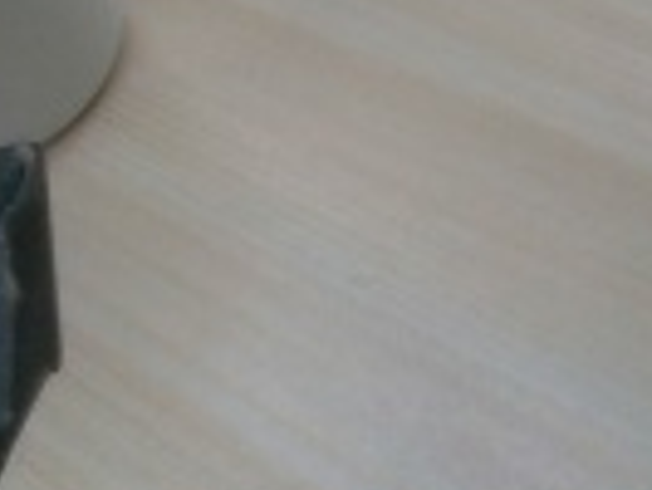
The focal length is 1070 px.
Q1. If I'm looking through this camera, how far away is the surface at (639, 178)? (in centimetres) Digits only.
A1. 19.4

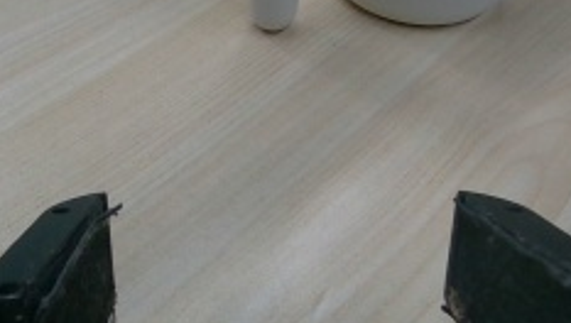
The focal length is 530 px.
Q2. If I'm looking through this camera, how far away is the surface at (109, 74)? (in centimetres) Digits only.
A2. 18.3

